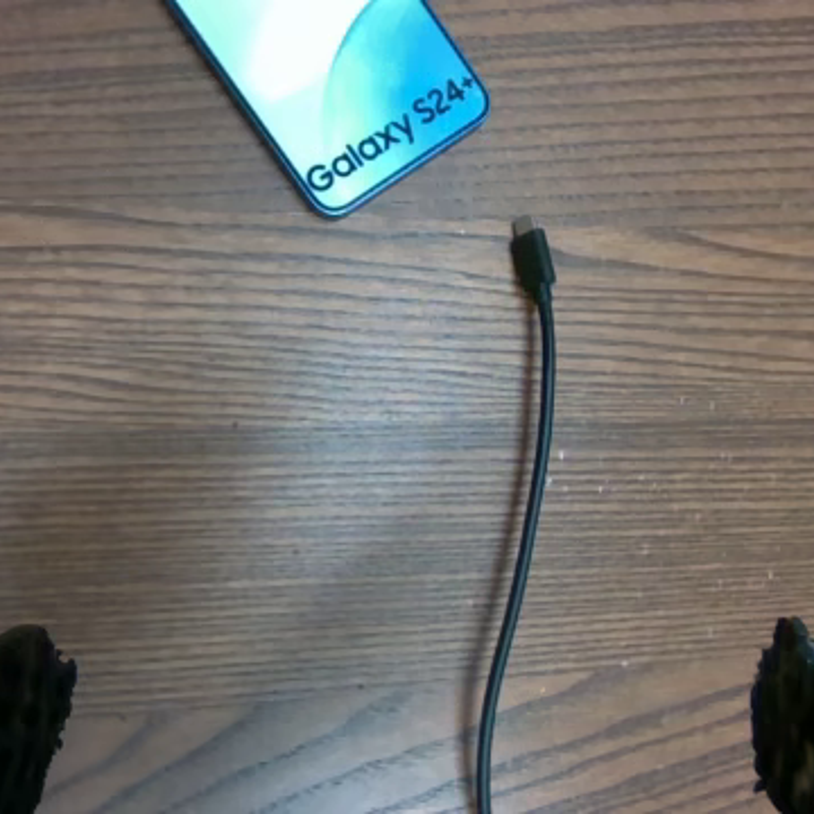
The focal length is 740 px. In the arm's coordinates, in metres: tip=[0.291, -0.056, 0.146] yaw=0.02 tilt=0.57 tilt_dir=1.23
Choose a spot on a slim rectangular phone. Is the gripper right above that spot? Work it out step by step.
Slim rectangular phone: pixel (344, 71)
Spot straight below the gripper: (314, 538)
Gap right in the picture ~ 0.006 m
Gap up in the picture ~ 0.158 m
Picture right, in the arm's axes = (cos(yaw), sin(yaw)) = (cos(0.02), sin(0.02)) = (1.000, 0.020)
Picture up, in the arm's axes = (-sin(yaw), cos(yaw)) = (-0.020, 1.000)
Move = gap right * picture right + gap up * picture up = 0.006 * (1.000, 0.020) + 0.158 * (-0.020, 1.000) = (0.003, 0.158) m
New position = tip + move = (0.291, -0.056) + (0.003, 0.158) = (0.294, 0.102) m
Length of the move = sqrt(0.003**2 + 0.158**2) = 0.158 m
Lined up (within 0.02 m)? 0.158 >= 0.02, so no
